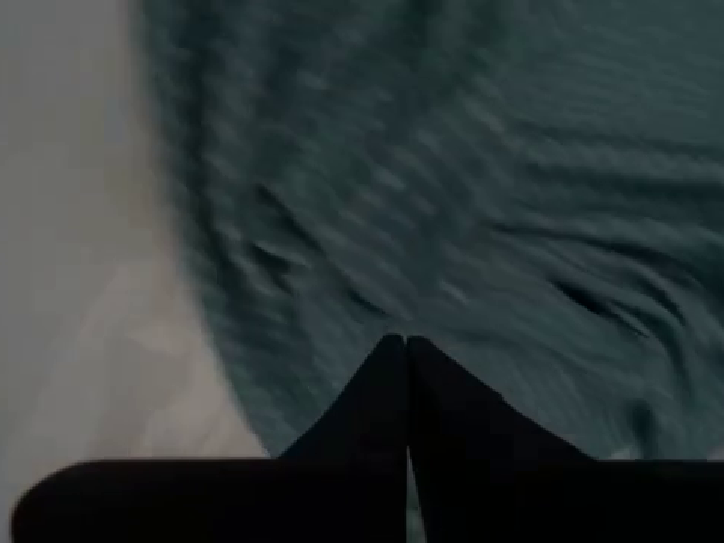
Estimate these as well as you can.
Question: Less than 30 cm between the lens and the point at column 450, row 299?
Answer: Yes

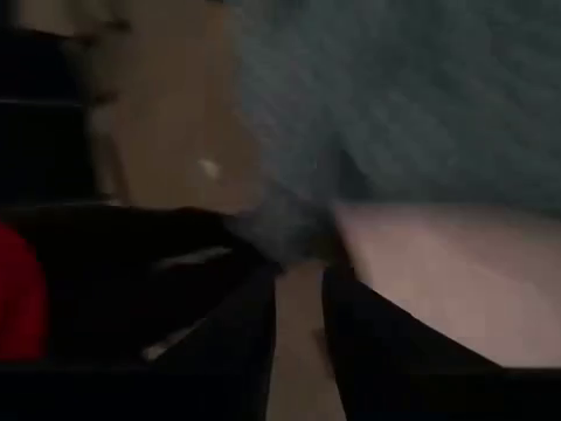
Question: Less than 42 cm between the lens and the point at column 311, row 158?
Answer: Yes

